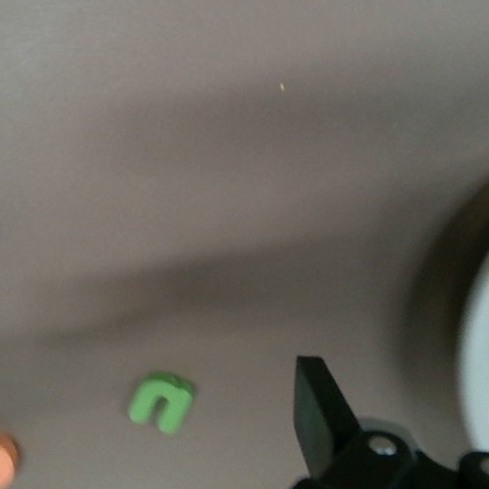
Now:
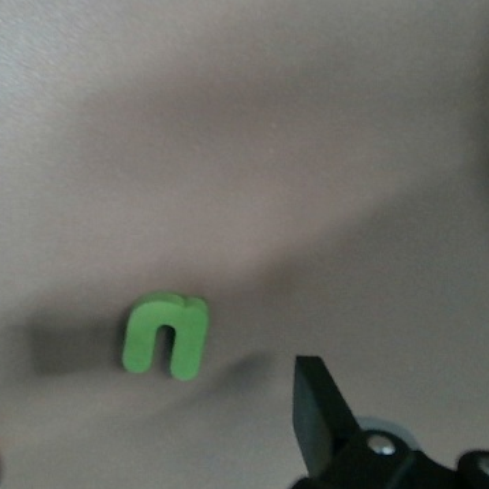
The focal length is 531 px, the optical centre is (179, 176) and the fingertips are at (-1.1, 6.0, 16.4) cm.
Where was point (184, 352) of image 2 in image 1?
[172, 416]
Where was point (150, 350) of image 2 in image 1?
[149, 410]
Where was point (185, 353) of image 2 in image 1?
[172, 416]
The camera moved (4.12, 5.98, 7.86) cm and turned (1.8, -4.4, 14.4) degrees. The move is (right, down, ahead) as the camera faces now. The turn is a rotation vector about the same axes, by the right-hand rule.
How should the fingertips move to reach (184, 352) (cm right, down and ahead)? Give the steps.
Same point in image 1: (172, 416)
Lens distortion: small
Corrected for the turn = (172, 416) rotated by (-1.8, 4.4, -14.4) degrees = (276, 427)
Disparity in x = 276 − 184 = 92 px
Pixels from centre = 276 − 179 = 97 px
Depth = (focal length × move right − pixels from centre × move ahead) / disparity = (531 × 4.12 − 97 × 7.86) / 92 = (2187.72 − 762.42) / 92 = 1425.3 / 92 = 15.5 cm
Right of the camera = (x − centre x) × depth / focal length = (184 − 179) × 15.5 / 531 = 0.1 cm
Down from the camera = (y − centre y) × depth / focal length = (352 − 176) × 15.5 / 531 = 5.1 cm
From the fingertips = (right, down, depth) − fingertips = (0.1, 5.1, 15.5) − (-1.1, 6.0, 16.4) = (1.2, -0.9, -0.9) cm
Would closing now pinch that exact spot? yes
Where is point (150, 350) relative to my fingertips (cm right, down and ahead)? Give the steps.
Same point in image 1: (149, 410)
Lens distortion: small
Corrected for the turn = (149, 410) rotated by (-1.8, 4.4, -14.4) degrees = (252, 426)
Disparity in x = 252 − 150 = 102 px
Pixels from centre = 252 − 179 = 73 px
Depth = (focal length × move right − pixels from centre × move ahead) / disparity = (531 × 4.12 − 73 × 7.86) / 102 = (2187.72 − 573.78) / 102 = 1613.94 / 102 = 15.8 cm
Right of the camera = (x − centre x) × depth / focal length = (150 − 179) × 15.8 / 531 = -0.9 cm
Down from the camera = (y − centre y) × depth / focal length = (350 − 176) × 15.8 / 531 = 5.2 cm
From the fingertips = (right, down, depth) − fingertips = (-0.9, 5.2, 15.8) − (-1.1, 6.0, 16.4) = (0.2, -0.8, -0.6) cm
Would closing now pinch that exact spot? yes
